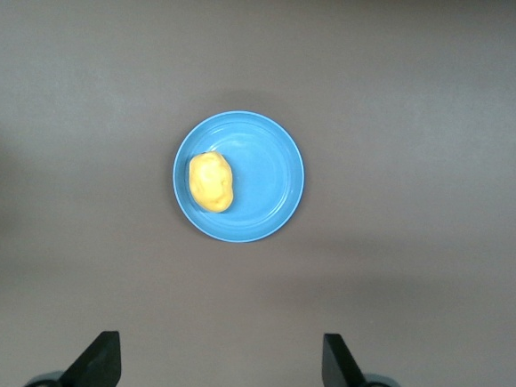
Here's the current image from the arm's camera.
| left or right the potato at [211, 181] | left |
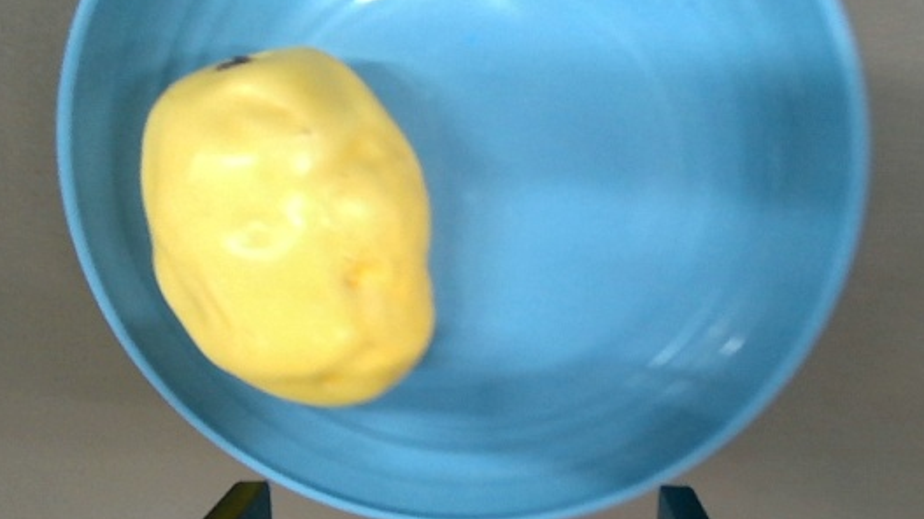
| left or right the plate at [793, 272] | right |
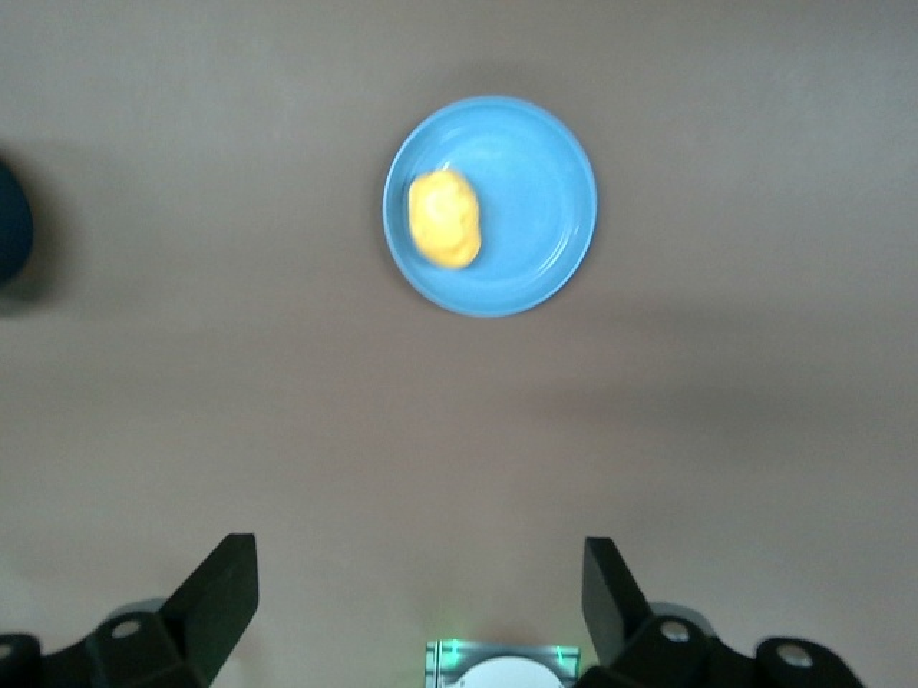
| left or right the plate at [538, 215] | right |
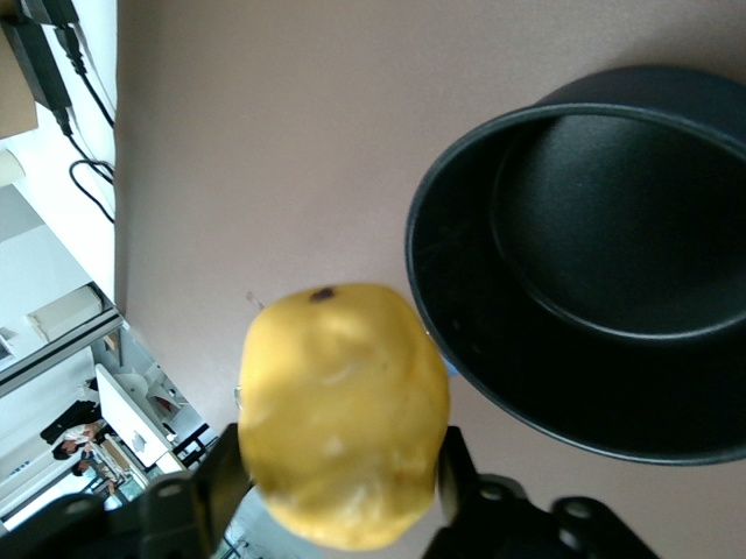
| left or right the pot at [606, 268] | right |
